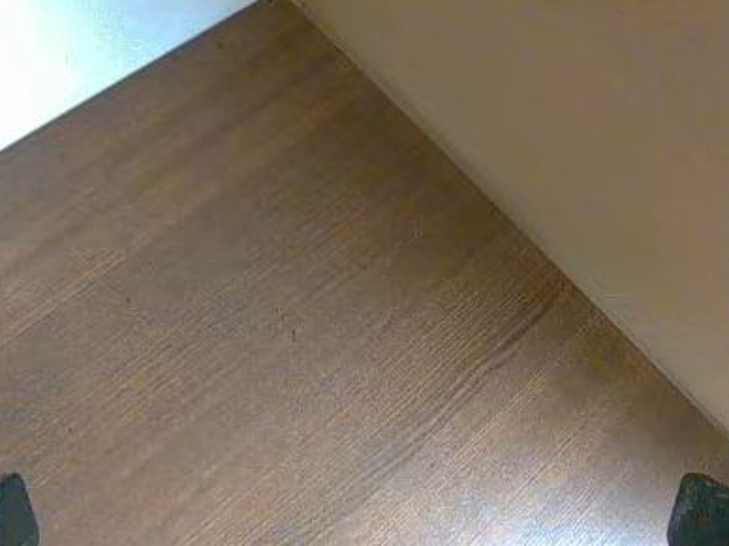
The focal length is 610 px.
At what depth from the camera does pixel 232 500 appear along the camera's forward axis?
1.469 ft

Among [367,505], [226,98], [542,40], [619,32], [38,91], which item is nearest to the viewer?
[619,32]

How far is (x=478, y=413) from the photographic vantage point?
1.632 ft

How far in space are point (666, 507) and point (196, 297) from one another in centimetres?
44.9

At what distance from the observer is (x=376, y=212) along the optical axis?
0.550m

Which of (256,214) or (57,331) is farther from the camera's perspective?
(256,214)

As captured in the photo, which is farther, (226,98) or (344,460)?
(226,98)

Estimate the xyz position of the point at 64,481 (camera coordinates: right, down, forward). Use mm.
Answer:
(-217, 152, 436)

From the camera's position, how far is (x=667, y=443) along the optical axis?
20.13 inches

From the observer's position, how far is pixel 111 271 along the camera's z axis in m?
0.496

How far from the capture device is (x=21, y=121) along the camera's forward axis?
0.509 metres

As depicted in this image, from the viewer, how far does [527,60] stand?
0.445 metres

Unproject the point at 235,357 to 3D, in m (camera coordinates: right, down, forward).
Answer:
(-0.103, 0.068, 0.485)

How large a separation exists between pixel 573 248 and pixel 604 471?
0.614 ft

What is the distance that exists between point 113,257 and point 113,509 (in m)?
0.197

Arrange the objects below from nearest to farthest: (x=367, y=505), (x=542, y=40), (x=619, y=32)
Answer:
(x=619, y=32) < (x=542, y=40) < (x=367, y=505)

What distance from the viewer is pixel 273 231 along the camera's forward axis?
1.735 feet

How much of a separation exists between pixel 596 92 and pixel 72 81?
1.377ft

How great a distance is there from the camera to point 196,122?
1.824ft

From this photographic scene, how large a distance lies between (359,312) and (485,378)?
0.389 ft

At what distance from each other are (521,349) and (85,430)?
0.354 metres

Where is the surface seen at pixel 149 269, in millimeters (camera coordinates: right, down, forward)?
(-177, -3, 501)

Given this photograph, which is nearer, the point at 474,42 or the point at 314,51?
the point at 474,42
